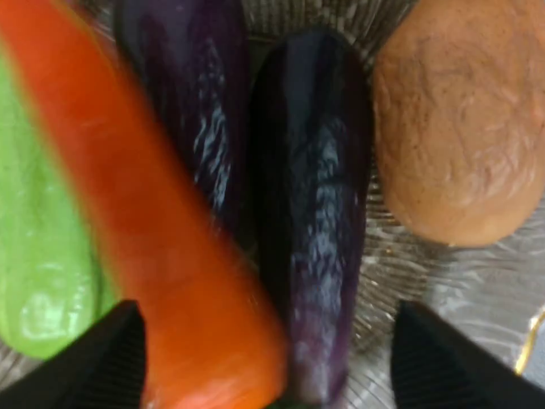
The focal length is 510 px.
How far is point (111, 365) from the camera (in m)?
0.093
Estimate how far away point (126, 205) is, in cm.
14.4
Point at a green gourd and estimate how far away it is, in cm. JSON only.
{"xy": [49, 294], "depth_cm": 15.9}
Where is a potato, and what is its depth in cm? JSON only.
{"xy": [468, 70], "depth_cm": 16.0}
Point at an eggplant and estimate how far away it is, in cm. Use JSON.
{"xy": [311, 118], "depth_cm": 17.0}
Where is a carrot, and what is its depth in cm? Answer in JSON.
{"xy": [216, 339], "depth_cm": 14.4}
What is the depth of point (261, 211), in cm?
17.4
